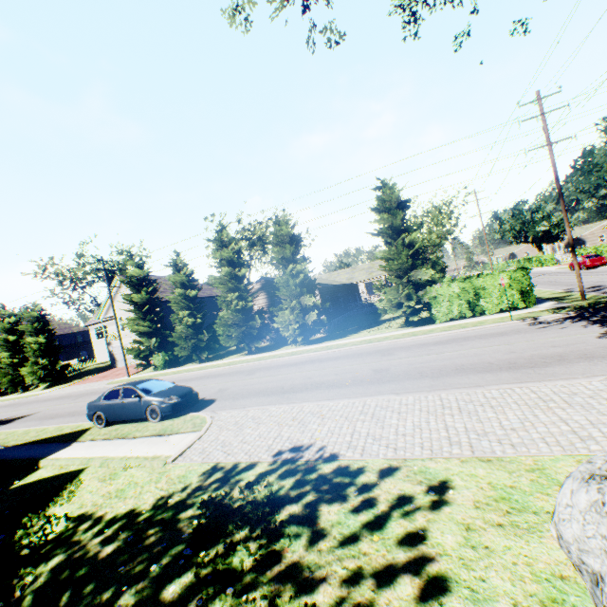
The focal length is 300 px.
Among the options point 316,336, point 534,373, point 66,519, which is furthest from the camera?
point 316,336

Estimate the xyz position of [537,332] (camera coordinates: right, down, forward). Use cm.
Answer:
(998, 123, 1295)

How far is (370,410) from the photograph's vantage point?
851cm

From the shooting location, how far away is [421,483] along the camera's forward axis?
16.9ft

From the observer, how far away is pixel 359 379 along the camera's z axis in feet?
38.8

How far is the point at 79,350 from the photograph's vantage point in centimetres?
7056

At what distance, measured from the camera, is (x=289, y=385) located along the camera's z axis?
13320mm

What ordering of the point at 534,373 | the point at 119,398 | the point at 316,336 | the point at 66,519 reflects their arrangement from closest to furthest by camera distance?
the point at 66,519 < the point at 534,373 < the point at 119,398 < the point at 316,336

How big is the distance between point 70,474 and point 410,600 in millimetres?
9969

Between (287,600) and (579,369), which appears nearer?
(287,600)

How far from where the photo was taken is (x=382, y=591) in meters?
3.49

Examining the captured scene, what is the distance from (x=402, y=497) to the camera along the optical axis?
4.92 m

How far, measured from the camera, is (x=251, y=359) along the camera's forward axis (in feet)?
74.6

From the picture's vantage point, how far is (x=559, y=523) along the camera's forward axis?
3451mm

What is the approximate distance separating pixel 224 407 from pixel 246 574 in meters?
8.47

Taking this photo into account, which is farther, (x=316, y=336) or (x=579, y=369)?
(x=316, y=336)

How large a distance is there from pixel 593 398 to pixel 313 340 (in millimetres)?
20629

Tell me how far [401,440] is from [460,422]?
1405mm

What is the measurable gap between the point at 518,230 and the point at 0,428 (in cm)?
7855

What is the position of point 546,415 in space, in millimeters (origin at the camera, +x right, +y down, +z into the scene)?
(4997, 2309, 6234)

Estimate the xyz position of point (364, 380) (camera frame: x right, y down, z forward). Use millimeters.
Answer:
(2332, 2947, 11570)

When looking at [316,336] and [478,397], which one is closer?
[478,397]

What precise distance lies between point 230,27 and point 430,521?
42.2 ft
